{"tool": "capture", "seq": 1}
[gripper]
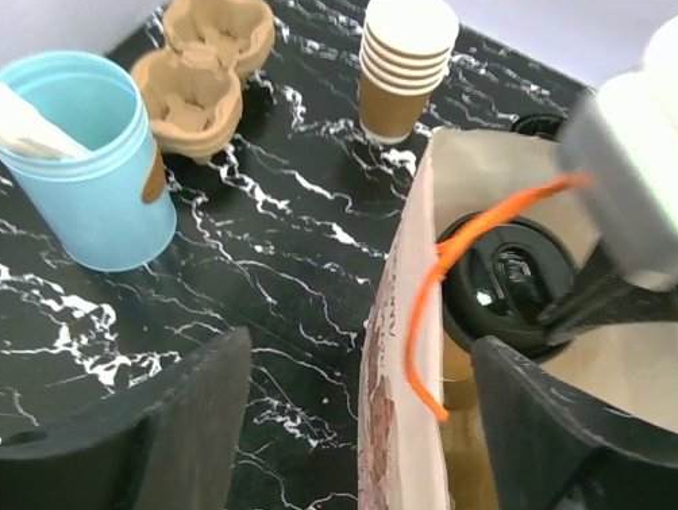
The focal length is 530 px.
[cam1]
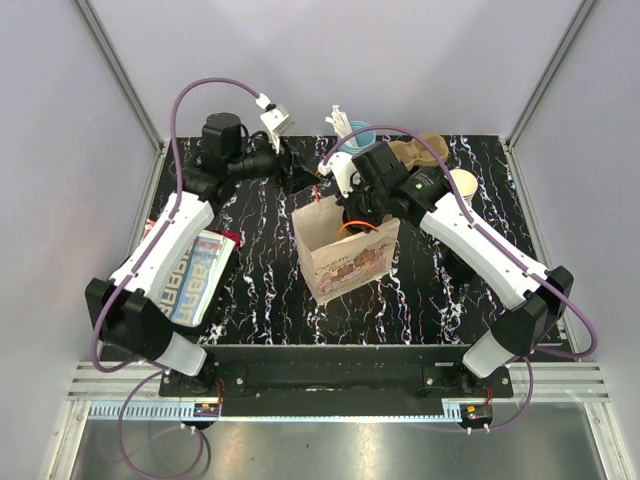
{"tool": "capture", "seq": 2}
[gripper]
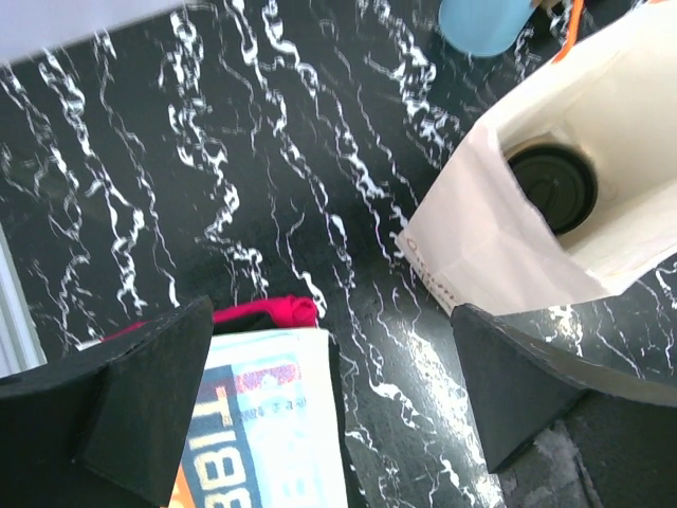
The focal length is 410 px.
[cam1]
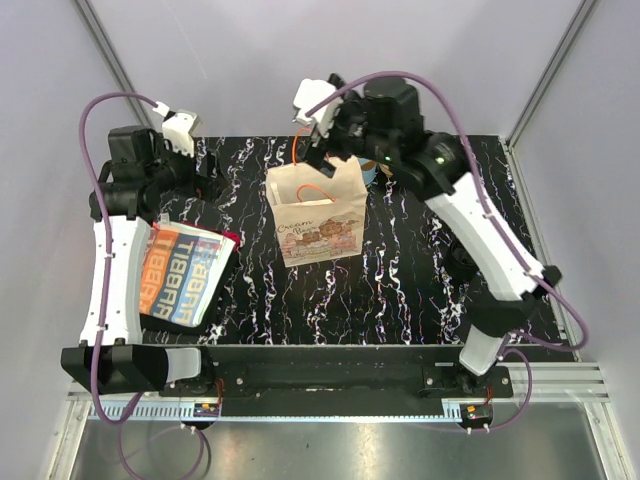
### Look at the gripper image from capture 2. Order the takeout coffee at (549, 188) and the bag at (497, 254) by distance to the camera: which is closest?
The bag

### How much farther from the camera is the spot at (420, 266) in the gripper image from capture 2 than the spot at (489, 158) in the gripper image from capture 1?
15.0 centimetres

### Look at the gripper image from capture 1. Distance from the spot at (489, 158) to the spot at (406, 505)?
17.9 centimetres

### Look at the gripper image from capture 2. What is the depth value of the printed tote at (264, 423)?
37.3 centimetres

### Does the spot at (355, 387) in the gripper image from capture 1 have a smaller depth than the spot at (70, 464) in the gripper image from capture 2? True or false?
False

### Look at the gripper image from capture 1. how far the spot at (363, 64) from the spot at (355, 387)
31.4 centimetres

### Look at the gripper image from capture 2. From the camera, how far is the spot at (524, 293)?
27.0 centimetres

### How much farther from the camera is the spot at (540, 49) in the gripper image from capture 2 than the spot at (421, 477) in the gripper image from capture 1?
32.0 centimetres

